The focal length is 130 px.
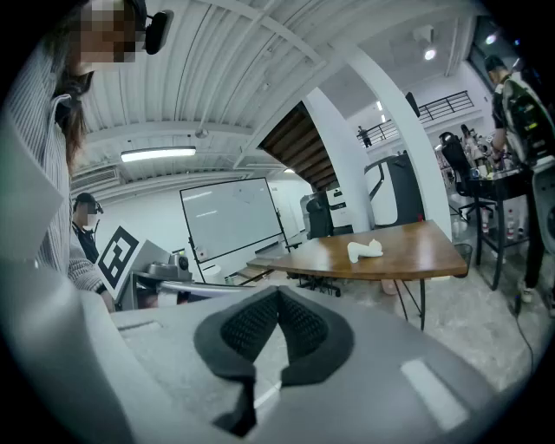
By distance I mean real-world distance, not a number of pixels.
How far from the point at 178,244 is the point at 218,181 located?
1879 millimetres

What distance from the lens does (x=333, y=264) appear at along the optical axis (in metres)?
0.577

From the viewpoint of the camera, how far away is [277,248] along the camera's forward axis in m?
4.020

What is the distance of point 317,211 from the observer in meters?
1.453

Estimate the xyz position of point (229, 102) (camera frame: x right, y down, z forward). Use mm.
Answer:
(-711, -1728, 1459)

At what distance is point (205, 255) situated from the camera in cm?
130.4

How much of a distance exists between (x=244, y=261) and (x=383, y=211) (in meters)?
3.166

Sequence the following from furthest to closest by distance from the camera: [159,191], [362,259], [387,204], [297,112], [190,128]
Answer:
1. [159,191]
2. [297,112]
3. [190,128]
4. [387,204]
5. [362,259]

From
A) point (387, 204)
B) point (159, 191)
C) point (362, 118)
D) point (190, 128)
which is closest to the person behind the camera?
point (387, 204)

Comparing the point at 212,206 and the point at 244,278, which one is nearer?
the point at 212,206

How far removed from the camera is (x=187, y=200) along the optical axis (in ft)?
4.403

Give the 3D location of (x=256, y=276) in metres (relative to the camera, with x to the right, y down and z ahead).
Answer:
(-0.445, 1.133, 2.536)

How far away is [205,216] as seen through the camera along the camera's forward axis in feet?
4.676

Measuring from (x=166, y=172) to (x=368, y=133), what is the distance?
7.924 metres

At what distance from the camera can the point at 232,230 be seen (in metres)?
1.559

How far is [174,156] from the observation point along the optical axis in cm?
210.0

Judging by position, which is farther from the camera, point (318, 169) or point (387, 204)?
point (318, 169)

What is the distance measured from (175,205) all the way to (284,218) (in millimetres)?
3189

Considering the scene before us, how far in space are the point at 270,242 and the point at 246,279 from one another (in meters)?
1.498

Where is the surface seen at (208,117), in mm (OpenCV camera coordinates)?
(-1105, -1646, 1615)

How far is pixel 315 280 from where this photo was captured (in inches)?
64.31

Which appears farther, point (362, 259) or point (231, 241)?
point (231, 241)

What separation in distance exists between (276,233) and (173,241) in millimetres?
2436
